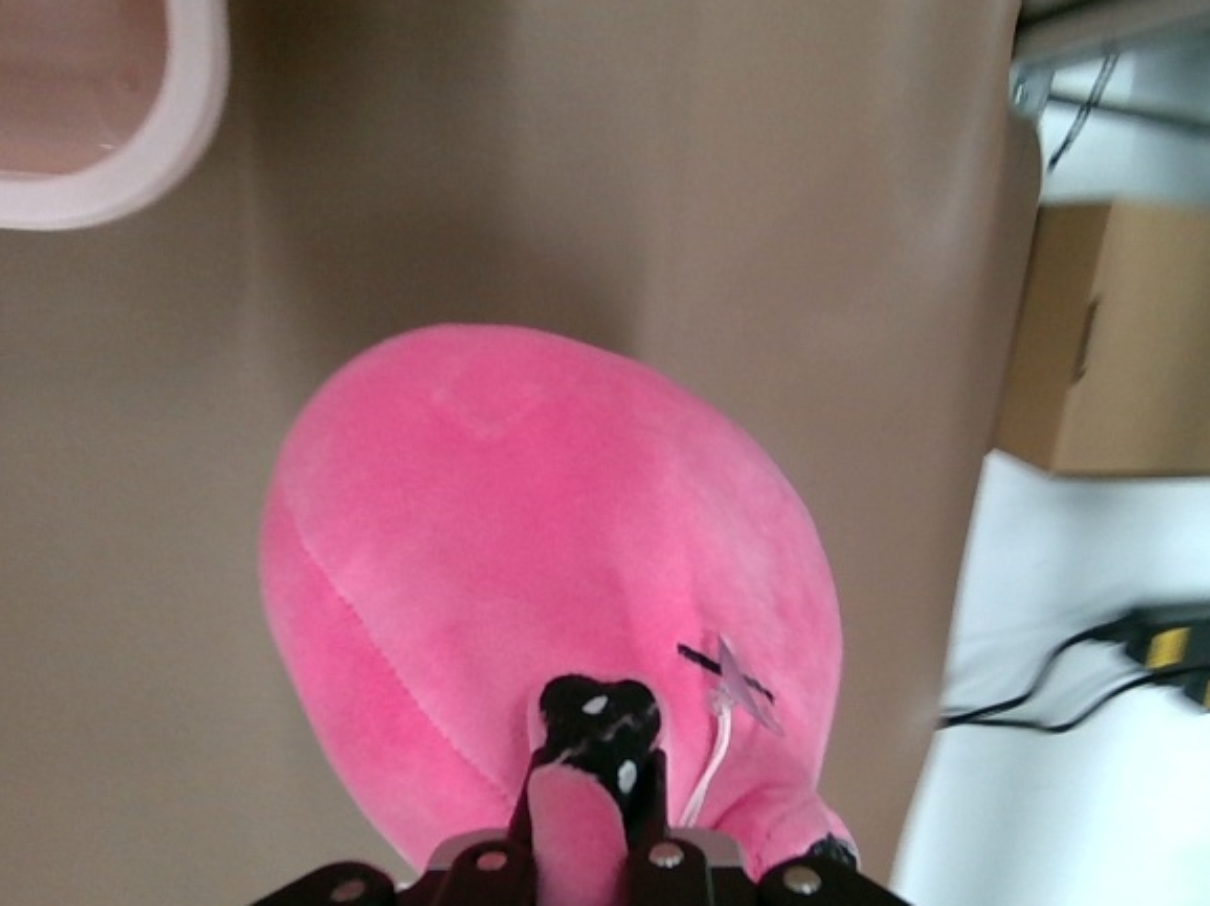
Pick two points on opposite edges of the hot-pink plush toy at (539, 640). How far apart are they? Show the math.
Physical size ≈ 14.5 cm
Opposite edges: (335, 765), (789, 488)
Apparent size = √((789 − 335)² + (765 − 488)²) = 532 px
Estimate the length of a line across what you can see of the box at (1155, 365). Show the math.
Physical size ≈ 17.1 cm
Opposite edges: (1155, 206), (1155, 476)
Apparent size = 476 − 206 = 270 px
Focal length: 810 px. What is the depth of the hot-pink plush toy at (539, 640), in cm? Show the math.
Distance from the camera = focal length × physical size ÷ apparent size = 810 × 14.5 ÷ 532 = 22.1 cm
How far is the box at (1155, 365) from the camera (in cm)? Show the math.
Distance from the camera = focal length × physical size ÷ apparent size = 810 × 17.1 ÷ 270 = 51.3 cm
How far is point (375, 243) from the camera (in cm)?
39.8
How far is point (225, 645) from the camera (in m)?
0.433
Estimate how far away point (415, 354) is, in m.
0.263
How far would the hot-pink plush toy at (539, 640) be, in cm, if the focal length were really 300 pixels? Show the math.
Distance from the camera = focal length × physical size ÷ apparent size = 300 × 14.5 ÷ 532 = 8.2 cm
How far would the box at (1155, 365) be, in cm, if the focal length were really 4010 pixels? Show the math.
Distance from the camera = focal length × physical size ÷ apparent size = 4010 × 17.1 ÷ 270 = 254.0 cm
